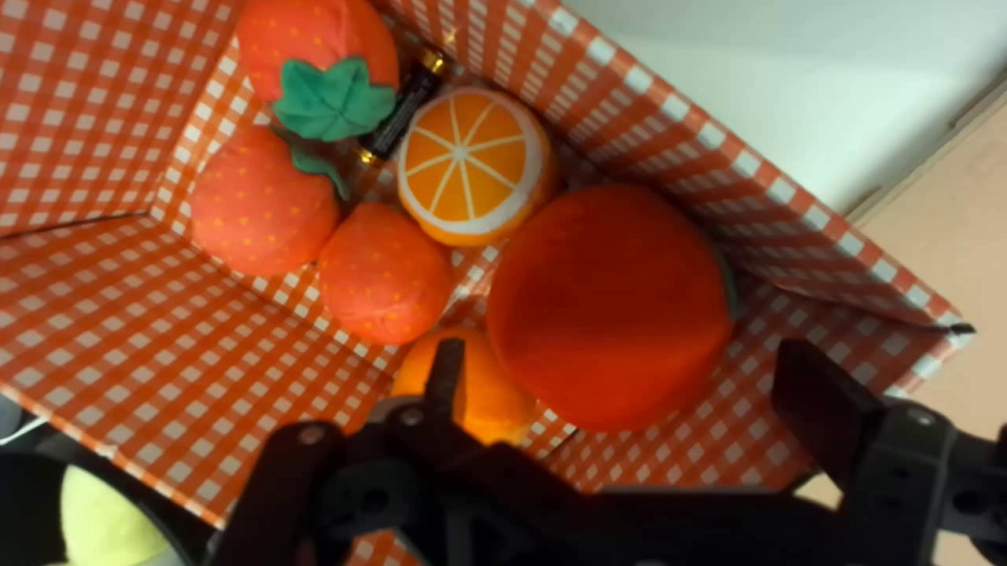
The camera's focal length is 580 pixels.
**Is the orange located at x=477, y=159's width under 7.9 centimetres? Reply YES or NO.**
YES

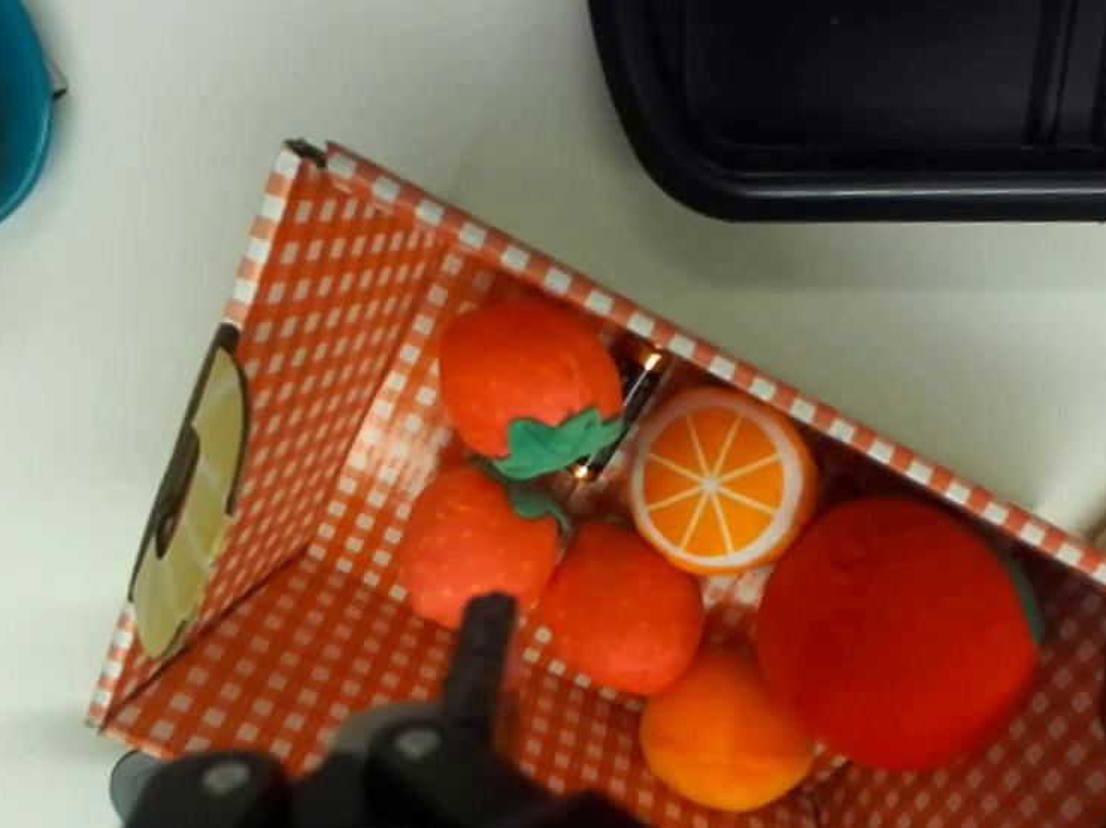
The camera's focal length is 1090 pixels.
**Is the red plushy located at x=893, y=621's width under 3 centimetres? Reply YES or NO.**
NO

